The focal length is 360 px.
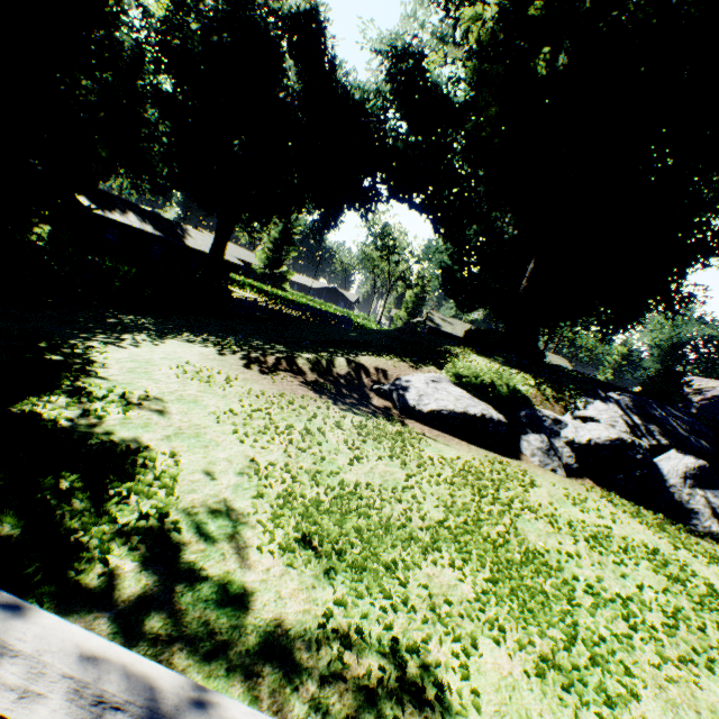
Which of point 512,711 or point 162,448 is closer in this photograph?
point 512,711

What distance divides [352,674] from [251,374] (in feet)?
25.5

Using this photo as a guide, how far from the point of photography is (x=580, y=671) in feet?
11.5

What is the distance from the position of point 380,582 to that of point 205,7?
121 ft

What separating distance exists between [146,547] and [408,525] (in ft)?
10.7

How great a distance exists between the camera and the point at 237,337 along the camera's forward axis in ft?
50.6

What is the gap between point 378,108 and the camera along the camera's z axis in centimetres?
2981

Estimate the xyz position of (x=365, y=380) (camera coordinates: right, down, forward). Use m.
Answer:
(0.22, 0.72, 12.54)

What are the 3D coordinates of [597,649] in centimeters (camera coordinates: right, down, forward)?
(263, 322, 398)

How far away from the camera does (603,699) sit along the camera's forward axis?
3.26 metres

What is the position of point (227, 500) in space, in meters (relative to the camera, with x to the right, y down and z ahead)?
(-1.56, 1.67, 4.25)

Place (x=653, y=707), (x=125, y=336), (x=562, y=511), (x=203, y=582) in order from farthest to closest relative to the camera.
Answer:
1. (x=125, y=336)
2. (x=562, y=511)
3. (x=653, y=707)
4. (x=203, y=582)

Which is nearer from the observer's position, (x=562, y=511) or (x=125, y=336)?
(x=562, y=511)

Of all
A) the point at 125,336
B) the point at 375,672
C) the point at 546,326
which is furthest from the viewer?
the point at 546,326

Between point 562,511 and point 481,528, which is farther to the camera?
point 562,511

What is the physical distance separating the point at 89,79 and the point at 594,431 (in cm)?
2711

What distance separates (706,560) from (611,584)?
15.5 ft

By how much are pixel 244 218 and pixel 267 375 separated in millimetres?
41708

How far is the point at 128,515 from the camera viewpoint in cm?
345

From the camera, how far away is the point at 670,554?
754cm

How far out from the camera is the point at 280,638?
2.82 m

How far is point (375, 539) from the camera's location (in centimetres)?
446

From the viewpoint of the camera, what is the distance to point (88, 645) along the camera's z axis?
155cm
